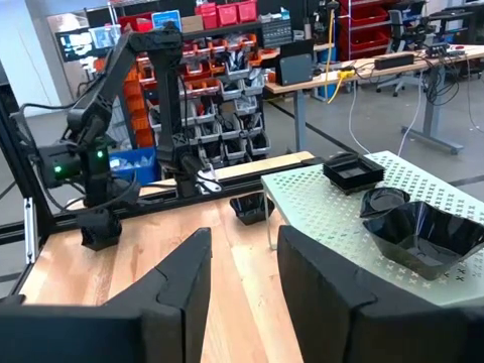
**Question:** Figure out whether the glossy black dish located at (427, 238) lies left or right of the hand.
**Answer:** right

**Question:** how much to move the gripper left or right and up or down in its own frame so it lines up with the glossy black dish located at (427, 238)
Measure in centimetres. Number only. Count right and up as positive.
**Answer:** [22.6, -12.4]

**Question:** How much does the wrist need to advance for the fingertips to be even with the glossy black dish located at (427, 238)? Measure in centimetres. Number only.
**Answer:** 21.2

